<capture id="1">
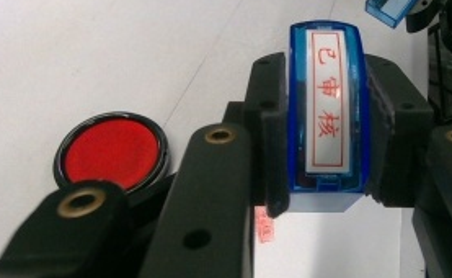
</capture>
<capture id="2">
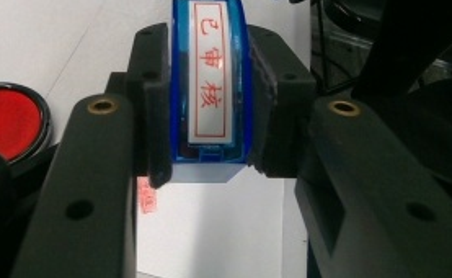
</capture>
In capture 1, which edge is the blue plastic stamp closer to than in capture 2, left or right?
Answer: Right
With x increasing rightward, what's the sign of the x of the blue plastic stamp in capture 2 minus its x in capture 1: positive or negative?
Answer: Negative
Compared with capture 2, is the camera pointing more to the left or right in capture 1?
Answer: Left
